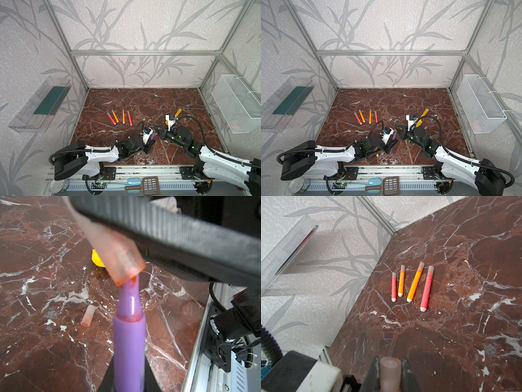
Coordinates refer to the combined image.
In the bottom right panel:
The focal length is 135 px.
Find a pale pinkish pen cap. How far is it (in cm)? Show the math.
Position in the image: (389, 372)
Edges: (380, 374), (400, 374)
Size in the image = 400 - 380 = 20 px
True size ≈ 1.1 cm
Depth = focal length × true size / size in the image = 135 × 1.1 / 20 = 7.4 cm
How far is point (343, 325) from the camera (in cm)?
64.9
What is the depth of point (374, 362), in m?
0.081
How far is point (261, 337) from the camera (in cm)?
10.6
